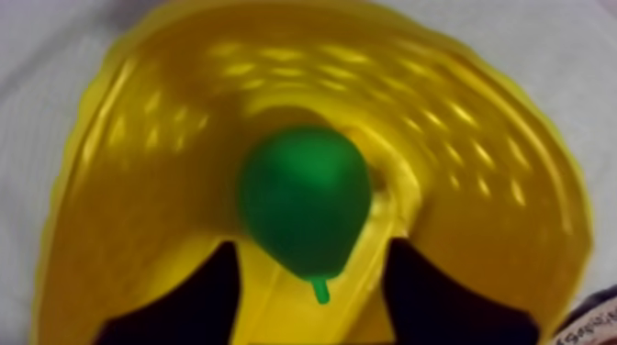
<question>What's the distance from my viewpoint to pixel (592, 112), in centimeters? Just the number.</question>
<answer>21.4</answer>
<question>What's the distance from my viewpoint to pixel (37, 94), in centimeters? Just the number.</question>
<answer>18.8</answer>
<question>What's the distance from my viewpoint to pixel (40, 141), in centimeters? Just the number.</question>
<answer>19.0</answer>
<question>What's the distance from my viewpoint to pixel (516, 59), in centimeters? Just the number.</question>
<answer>20.7</answer>
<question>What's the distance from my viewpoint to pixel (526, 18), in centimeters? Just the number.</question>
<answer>20.3</answer>
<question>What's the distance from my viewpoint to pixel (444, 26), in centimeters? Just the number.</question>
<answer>20.3</answer>
